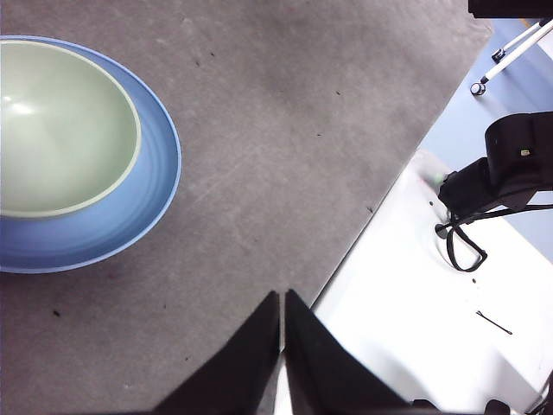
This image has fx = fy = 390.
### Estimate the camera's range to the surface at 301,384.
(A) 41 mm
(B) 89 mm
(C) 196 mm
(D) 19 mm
(B)

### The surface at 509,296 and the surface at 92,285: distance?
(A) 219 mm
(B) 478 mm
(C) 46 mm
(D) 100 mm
(B)

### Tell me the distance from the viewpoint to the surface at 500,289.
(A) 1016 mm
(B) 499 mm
(B)

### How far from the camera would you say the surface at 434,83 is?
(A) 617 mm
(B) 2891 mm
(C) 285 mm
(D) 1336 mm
(A)

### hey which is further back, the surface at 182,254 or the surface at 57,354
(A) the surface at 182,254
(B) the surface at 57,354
(A)

